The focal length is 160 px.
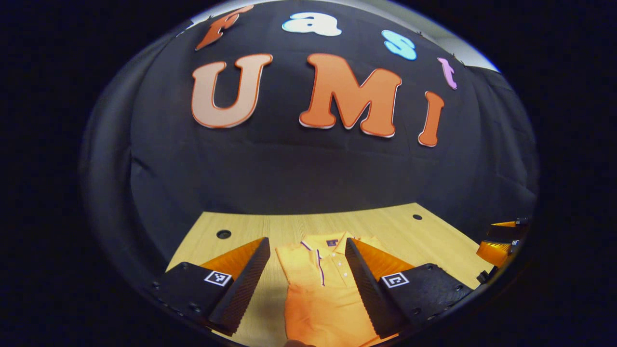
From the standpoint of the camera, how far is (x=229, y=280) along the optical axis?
0.06 metres

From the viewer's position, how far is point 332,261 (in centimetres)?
38.7

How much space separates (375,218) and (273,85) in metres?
0.73

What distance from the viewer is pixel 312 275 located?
33.8 cm

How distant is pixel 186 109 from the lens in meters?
0.39

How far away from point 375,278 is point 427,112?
0.82 metres

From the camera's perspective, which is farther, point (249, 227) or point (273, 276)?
point (249, 227)

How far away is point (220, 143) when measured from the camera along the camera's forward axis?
47.2 cm

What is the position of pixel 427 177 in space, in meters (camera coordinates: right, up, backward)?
(0.683, -0.001, -0.692)

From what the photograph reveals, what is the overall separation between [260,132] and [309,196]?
0.34 metres

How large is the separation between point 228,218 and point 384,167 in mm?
721

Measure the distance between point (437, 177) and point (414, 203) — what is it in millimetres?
250

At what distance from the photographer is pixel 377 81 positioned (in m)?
0.44

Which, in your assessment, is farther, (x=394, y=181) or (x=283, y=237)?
(x=394, y=181)

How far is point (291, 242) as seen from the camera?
0.48 meters

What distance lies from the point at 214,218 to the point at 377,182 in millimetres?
748

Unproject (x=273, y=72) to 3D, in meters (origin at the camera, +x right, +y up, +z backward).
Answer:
(-0.119, 0.408, -0.406)

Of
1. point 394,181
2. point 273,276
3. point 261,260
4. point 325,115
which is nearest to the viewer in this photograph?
point 261,260

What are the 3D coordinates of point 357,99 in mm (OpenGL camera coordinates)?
(181, 320, -475)

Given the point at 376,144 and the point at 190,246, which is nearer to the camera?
the point at 190,246

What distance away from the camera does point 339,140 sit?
0.55m

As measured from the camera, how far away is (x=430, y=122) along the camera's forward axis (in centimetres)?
52.8

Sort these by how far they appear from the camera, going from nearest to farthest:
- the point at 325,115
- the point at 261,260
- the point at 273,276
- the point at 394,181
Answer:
the point at 261,260
the point at 273,276
the point at 325,115
the point at 394,181
